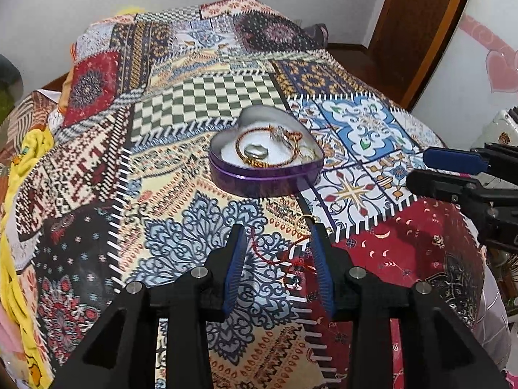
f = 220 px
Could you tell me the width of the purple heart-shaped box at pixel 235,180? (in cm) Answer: 10
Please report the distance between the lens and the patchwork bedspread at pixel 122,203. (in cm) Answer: 17
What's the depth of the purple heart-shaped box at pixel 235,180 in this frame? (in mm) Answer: 177
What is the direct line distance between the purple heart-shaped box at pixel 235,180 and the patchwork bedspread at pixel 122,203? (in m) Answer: 0.12
